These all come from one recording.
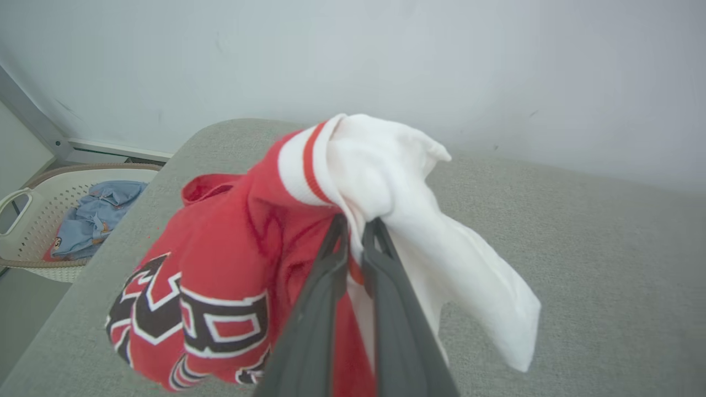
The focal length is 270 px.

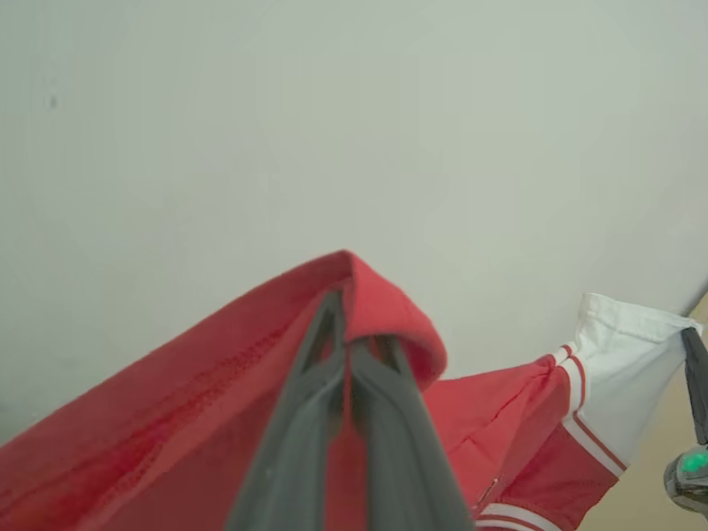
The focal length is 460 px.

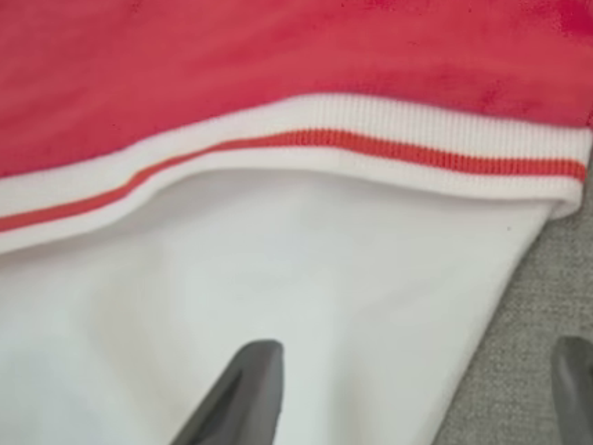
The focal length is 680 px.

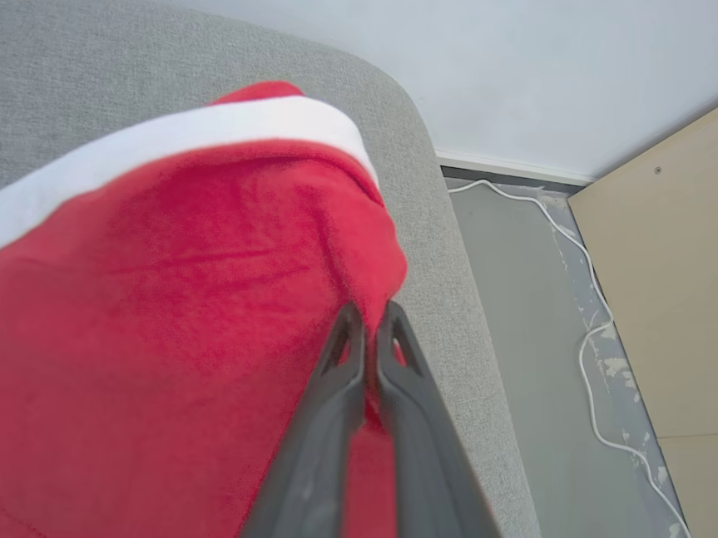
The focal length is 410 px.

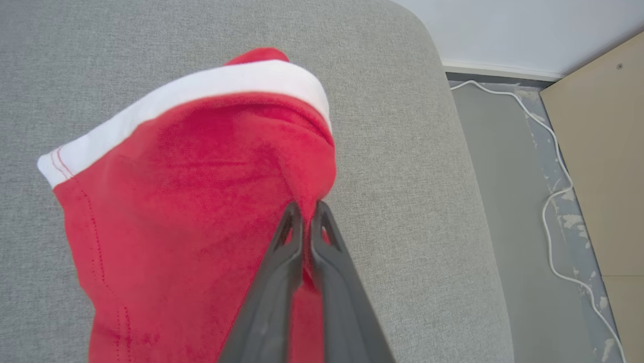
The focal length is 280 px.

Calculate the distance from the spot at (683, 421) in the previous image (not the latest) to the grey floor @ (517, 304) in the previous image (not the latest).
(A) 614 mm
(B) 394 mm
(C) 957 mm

(B)

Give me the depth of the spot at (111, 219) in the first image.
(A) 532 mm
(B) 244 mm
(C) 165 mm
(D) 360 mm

(A)

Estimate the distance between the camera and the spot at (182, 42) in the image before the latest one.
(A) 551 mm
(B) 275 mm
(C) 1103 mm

(B)

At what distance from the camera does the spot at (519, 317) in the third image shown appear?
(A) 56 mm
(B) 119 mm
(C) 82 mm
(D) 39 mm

(B)

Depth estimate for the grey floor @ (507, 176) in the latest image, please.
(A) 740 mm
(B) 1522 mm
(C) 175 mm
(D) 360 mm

(A)

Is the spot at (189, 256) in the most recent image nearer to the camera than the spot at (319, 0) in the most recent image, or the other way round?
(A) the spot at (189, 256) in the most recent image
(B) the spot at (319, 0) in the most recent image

(A)

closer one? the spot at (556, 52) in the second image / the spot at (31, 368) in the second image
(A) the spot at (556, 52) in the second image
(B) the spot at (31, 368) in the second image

(B)

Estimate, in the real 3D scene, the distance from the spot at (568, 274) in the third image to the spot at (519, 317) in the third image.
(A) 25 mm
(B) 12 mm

(B)

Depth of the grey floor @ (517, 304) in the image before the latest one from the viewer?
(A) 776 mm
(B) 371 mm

(A)

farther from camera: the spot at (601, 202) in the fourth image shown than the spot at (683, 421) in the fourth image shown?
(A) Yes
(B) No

(A)

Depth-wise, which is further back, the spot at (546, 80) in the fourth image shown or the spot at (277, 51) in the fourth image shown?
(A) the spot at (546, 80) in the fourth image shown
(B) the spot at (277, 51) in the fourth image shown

(A)

